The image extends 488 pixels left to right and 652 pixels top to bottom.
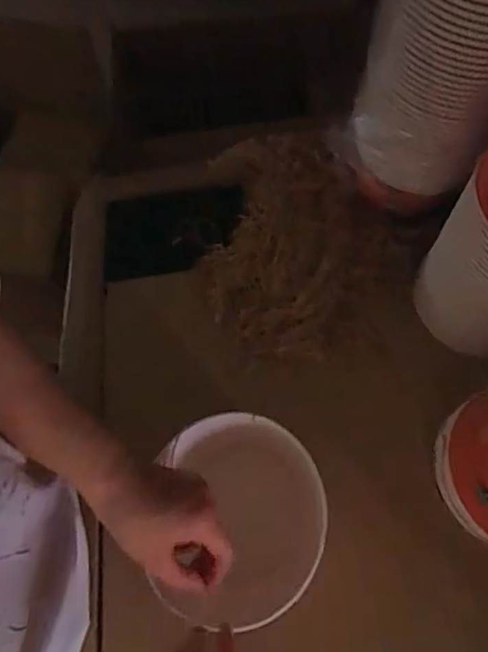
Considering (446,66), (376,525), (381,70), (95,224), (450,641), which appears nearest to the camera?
(446,66)

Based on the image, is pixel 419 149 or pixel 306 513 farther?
pixel 306 513

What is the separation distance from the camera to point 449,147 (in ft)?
1.510

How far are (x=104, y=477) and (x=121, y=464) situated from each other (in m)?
0.015

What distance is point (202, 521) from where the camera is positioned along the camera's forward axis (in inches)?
16.27

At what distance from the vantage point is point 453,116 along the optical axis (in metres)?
0.421

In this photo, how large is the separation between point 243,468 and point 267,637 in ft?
0.553

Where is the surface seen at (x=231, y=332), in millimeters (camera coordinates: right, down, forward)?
(-13, 0, 632)

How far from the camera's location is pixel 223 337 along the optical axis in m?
0.637

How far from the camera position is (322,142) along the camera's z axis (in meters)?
0.660

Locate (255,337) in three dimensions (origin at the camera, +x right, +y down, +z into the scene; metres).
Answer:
(0.017, 0.006, 0.622)

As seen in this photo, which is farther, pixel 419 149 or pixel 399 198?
pixel 399 198

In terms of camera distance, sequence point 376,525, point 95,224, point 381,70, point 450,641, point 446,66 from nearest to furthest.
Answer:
point 446,66, point 381,70, point 450,641, point 376,525, point 95,224

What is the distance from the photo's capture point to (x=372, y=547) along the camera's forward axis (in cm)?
60.1

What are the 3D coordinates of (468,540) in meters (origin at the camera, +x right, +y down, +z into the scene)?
(0.254, 0.230, 0.574)

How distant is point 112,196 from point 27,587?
50.7cm

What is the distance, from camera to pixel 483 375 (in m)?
0.615

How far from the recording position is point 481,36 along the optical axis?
0.328 meters

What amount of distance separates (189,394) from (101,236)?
28.6 cm

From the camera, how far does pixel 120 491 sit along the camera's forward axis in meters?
0.410

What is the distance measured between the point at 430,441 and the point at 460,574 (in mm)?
134

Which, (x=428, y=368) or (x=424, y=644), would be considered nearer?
(x=424, y=644)

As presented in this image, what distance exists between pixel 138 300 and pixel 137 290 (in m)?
0.016
